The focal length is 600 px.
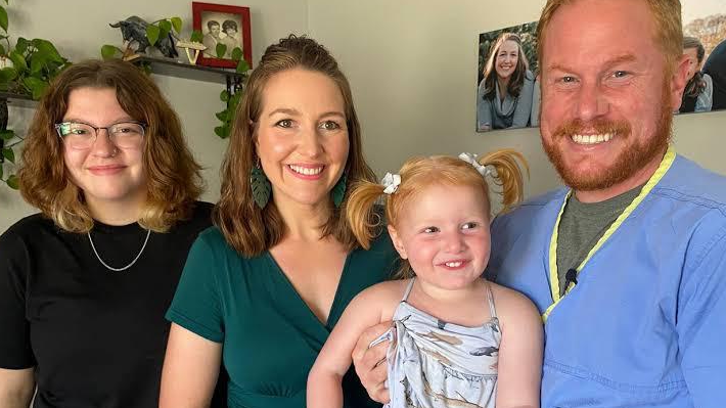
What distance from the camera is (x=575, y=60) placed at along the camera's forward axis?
1275 mm

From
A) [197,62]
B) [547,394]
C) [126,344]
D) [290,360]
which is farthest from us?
[197,62]

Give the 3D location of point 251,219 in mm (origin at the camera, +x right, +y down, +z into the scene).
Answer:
(-297, 41, 1602)

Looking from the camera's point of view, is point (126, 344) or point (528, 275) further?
point (126, 344)

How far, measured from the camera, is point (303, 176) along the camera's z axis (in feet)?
4.99

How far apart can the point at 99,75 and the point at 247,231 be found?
70 cm

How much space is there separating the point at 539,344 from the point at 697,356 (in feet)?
1.08

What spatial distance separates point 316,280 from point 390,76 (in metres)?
1.73

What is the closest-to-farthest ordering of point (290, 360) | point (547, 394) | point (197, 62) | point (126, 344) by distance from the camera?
1. point (547, 394)
2. point (290, 360)
3. point (126, 344)
4. point (197, 62)

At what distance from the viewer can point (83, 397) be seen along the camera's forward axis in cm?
173

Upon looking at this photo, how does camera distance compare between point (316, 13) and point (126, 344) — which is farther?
point (316, 13)

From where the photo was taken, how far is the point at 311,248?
5.41 ft

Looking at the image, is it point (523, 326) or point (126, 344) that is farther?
point (126, 344)

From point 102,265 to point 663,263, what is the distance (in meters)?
1.50

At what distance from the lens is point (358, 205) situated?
4.87 feet

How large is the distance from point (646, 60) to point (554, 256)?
0.45m

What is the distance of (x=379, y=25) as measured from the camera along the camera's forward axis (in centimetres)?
310

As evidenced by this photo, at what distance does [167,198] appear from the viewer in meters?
1.88

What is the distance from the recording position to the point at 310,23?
359cm

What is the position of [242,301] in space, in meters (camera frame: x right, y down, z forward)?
(-0.30, 0.24, 1.50)

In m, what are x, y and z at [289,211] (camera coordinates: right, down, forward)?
(-0.20, 0.02, 1.65)

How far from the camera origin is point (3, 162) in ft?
8.62

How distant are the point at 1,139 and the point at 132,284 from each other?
1.27 metres
